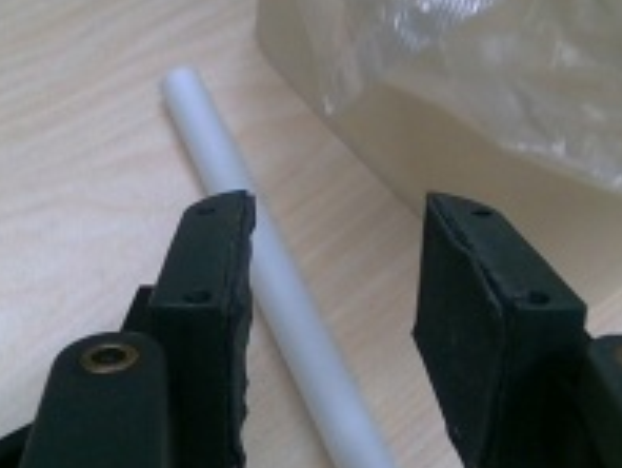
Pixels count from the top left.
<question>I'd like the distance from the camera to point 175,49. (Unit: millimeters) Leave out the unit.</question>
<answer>215</answer>
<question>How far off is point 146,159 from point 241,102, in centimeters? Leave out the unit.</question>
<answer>3.5</answer>
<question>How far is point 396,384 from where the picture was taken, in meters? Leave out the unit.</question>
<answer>0.171</answer>
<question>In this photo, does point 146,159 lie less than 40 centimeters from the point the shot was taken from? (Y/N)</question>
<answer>Y</answer>
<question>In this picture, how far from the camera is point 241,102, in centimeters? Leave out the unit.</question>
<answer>20.8</answer>
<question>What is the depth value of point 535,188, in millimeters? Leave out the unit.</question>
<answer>150</answer>
